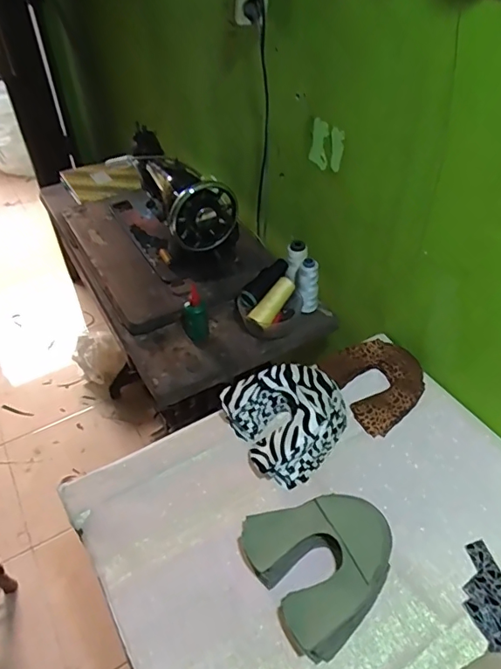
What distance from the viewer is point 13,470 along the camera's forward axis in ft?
5.23

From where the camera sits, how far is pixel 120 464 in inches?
29.68

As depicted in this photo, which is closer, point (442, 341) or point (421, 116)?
point (421, 116)

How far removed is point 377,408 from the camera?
82.1cm

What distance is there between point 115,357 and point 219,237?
0.96m

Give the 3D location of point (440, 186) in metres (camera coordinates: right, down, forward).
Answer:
(0.264, -0.206, 0.702)

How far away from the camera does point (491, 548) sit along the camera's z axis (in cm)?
66.2

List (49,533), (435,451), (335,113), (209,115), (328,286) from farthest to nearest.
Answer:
1. (49,533)
2. (209,115)
3. (328,286)
4. (335,113)
5. (435,451)

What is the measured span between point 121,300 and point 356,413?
0.52 meters

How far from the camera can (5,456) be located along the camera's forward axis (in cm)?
163.8

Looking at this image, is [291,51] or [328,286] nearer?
[291,51]

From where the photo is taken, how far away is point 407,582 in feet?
2.09

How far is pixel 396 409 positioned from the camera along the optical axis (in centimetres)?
82.0

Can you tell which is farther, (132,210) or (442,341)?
(132,210)

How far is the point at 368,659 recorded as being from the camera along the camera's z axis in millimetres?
580

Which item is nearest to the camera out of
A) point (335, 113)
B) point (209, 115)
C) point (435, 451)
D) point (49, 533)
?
point (435, 451)

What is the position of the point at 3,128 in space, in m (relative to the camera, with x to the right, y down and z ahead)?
(-1.214, -1.009, 2.479)

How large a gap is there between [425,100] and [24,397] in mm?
1629

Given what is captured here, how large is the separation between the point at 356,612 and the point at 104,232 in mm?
979

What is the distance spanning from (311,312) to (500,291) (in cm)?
37.7

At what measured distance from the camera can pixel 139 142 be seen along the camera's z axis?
1.09m

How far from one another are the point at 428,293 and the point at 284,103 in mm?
430

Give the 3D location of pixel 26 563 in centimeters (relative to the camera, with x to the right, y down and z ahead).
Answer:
(-61.7, 63.1, 139.2)
